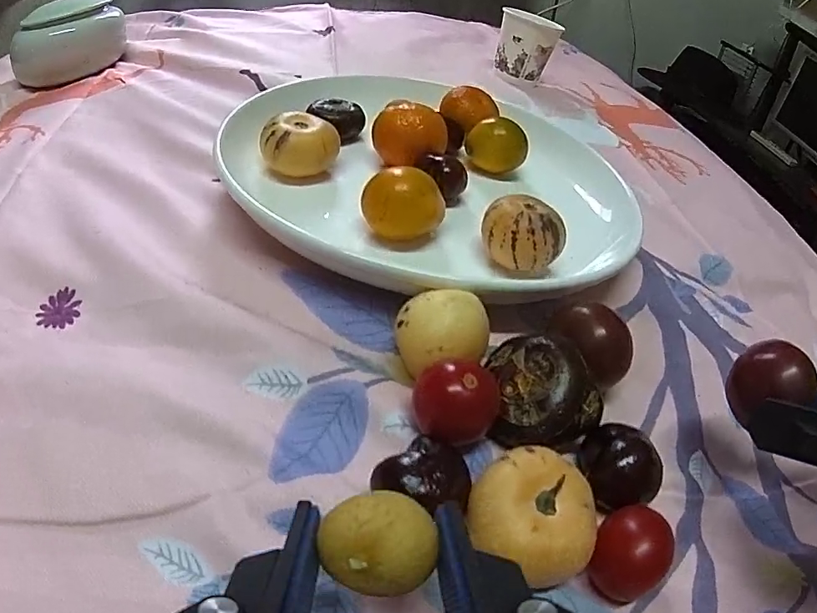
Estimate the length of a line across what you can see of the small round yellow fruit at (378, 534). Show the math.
True span ≈ 2.5 cm
Opposite edges: (378, 488), (378, 597)
Apparent span = 597 − 488 = 109 px
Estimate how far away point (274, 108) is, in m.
0.301
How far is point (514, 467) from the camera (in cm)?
15.3
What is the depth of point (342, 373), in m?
0.199
